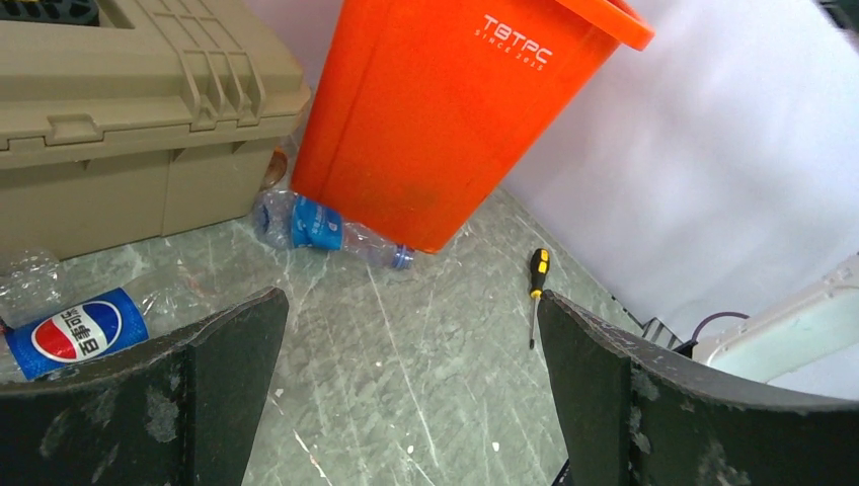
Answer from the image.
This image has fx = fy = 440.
**Should a helper move the orange bin @ (455,76) left or right, as seen here, to put it in line with the gripper?**
left

**For a robot that picked up the orange bin @ (455,76), which way would it carry it to reach the Pepsi bottle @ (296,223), left or right in the frame?**
left

**Does the Pepsi bottle need to move down or up in the image so that it reaches the orange bin @ (455,76)?**
up

